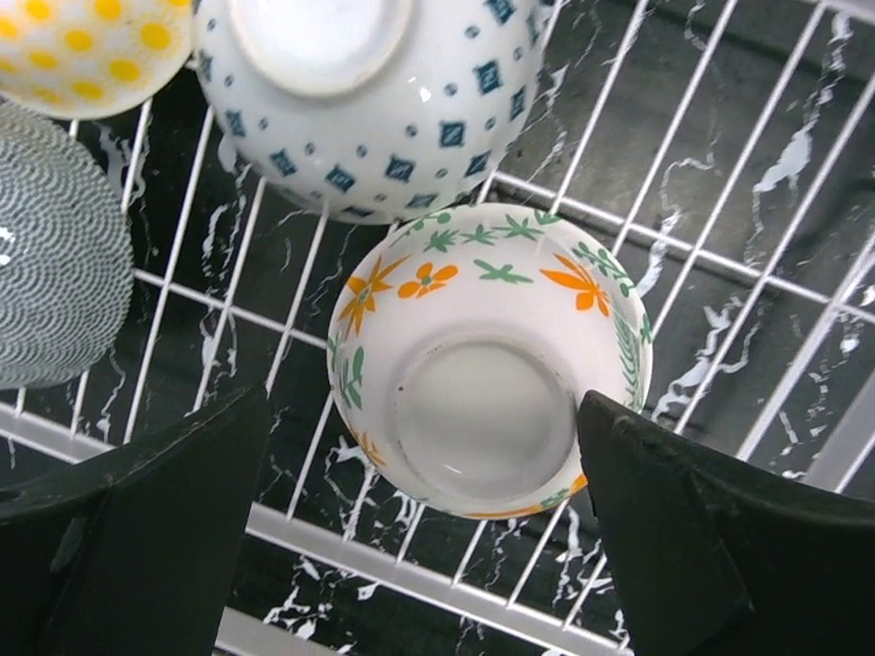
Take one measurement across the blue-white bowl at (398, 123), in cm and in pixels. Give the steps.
True size ≈ 10.0 cm
Opposite edges: (215, 112), (529, 112)
Apparent size = 529 − 215 = 314 px
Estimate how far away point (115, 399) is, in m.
0.283
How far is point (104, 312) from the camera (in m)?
0.207
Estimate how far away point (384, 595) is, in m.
0.292
